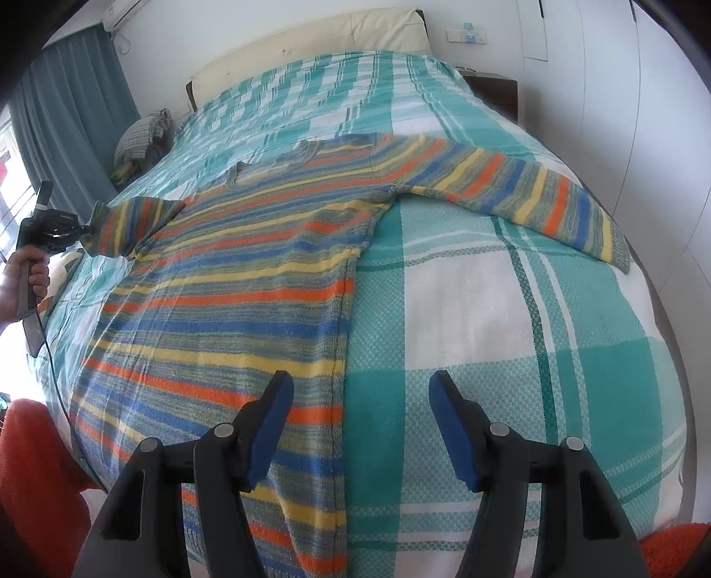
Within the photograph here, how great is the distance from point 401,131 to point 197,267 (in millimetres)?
339

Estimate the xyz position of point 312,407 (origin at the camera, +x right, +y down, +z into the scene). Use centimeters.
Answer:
(-2.6, 5.7, 14.3)

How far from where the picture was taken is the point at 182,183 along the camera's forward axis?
0.508 m

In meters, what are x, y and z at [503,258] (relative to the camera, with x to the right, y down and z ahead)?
(0.100, -0.032, 0.170)

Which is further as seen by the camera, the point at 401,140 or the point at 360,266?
the point at 401,140

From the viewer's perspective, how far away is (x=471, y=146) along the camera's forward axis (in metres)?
0.274

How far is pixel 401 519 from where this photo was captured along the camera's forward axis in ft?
0.336

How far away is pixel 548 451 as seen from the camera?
61 mm

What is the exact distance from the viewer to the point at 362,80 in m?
0.929

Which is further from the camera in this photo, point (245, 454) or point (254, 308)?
point (254, 308)

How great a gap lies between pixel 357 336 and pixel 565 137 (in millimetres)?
1594

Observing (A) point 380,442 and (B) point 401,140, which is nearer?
(A) point 380,442

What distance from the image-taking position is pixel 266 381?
0.517 ft

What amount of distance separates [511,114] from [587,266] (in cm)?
159.8

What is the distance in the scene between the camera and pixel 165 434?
148 millimetres

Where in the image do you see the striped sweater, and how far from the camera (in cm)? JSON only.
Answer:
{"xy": [231, 285], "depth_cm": 22.1}

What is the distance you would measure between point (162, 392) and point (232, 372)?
73mm

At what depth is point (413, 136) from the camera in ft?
1.045
